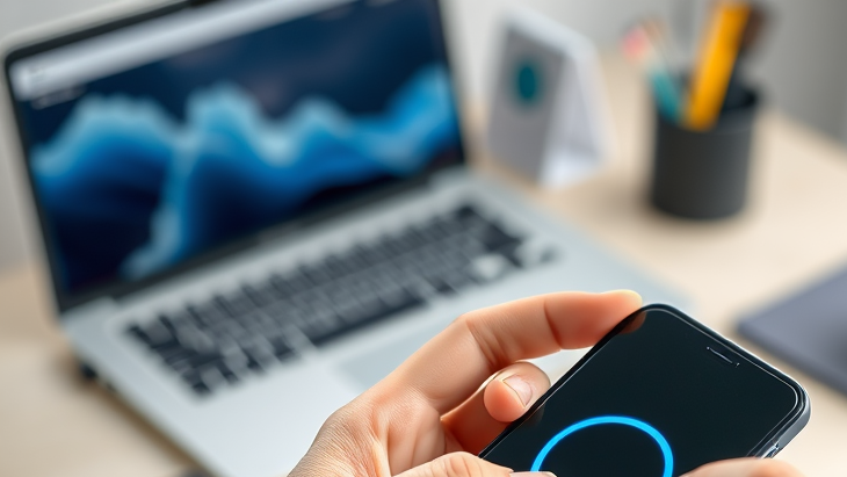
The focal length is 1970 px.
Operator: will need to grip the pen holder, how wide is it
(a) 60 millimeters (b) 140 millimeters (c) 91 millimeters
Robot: c
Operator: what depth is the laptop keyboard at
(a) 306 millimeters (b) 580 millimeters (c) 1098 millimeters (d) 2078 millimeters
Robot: c
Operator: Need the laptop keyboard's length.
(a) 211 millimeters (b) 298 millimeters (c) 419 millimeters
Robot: a
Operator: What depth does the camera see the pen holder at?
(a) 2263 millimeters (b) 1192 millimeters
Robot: b
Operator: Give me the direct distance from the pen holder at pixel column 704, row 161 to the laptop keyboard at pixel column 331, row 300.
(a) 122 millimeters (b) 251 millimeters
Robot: b
